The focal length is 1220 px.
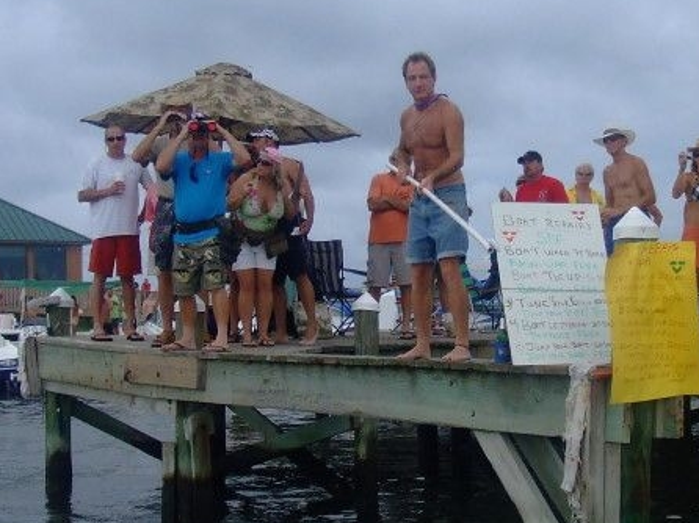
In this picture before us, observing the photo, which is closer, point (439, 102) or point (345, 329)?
point (439, 102)

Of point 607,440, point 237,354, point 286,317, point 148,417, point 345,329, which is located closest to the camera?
point 607,440

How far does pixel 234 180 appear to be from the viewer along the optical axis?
9.41 m

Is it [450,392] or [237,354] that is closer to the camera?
[450,392]

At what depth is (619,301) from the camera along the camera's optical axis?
5.80 meters

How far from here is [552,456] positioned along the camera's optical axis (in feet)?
20.9

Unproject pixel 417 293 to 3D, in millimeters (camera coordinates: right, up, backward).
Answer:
(432, -203, -7700)

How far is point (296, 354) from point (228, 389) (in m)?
0.69

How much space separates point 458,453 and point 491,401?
6286mm

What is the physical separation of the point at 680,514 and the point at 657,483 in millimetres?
1547

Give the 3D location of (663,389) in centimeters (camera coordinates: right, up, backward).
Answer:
(149, -61, -573)

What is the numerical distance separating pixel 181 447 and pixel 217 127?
252cm

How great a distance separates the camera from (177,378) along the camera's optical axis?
901 centimetres

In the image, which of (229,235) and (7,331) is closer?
(229,235)

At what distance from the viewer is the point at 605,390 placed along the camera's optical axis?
5698 mm

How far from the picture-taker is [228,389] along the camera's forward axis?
8689 millimetres

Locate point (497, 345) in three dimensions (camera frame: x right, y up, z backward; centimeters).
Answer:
(93, -52, -759)

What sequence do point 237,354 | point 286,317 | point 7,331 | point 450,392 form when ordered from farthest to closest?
1. point 7,331
2. point 286,317
3. point 237,354
4. point 450,392

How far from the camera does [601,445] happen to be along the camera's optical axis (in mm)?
5697

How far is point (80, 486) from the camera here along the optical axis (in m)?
12.7

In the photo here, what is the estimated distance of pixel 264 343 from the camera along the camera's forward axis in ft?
32.5

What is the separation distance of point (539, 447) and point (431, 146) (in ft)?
6.99

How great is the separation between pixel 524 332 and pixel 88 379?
5353 millimetres
